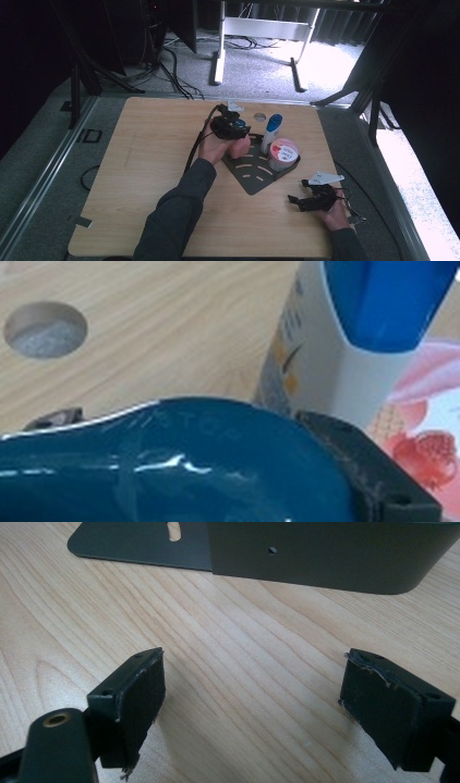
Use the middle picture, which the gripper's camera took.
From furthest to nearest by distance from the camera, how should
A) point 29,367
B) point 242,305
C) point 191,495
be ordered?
1. point 242,305
2. point 29,367
3. point 191,495

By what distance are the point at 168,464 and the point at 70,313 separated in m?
0.29

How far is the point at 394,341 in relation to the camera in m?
0.16

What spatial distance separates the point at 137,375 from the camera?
1.036 feet

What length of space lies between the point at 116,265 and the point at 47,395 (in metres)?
0.12

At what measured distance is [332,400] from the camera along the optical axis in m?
0.18

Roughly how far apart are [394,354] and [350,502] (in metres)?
0.09

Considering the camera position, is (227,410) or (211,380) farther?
(211,380)

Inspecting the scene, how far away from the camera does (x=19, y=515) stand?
0.07 meters

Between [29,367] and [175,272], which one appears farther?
[175,272]

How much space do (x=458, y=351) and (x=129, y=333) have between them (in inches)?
6.90

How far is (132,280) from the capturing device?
1.208ft

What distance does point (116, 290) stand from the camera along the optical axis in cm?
35.9

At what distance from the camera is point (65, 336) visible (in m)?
0.33

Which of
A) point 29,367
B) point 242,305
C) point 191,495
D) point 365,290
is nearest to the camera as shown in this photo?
point 191,495

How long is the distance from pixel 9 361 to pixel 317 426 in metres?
0.24

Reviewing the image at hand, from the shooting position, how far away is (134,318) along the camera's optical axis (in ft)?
1.13

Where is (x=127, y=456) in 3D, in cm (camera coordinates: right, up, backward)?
(-1.4, -0.9, -7.4)

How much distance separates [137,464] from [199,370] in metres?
0.26

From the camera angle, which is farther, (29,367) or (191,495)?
(29,367)

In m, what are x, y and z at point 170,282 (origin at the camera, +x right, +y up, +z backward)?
(-0.040, 0.071, -0.372)

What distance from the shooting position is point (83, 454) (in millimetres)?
74

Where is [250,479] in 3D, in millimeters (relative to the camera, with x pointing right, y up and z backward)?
(2, -12, -75)
